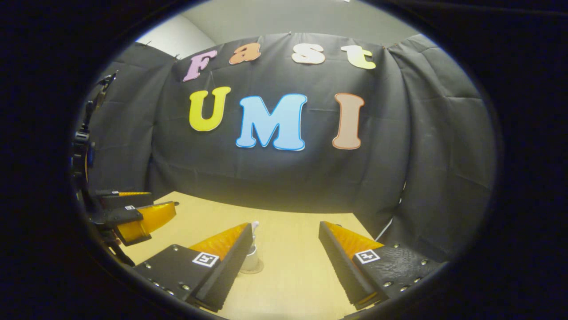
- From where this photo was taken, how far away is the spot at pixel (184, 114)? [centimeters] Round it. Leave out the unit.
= 72
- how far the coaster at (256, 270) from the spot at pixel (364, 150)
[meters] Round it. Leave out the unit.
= 0.70
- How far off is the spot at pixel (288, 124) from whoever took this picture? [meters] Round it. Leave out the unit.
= 0.65
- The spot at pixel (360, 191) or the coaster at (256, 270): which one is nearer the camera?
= coaster at (256, 270)
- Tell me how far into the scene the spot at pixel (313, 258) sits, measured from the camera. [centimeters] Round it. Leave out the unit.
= 33
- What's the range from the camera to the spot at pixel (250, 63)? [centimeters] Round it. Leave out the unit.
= 64
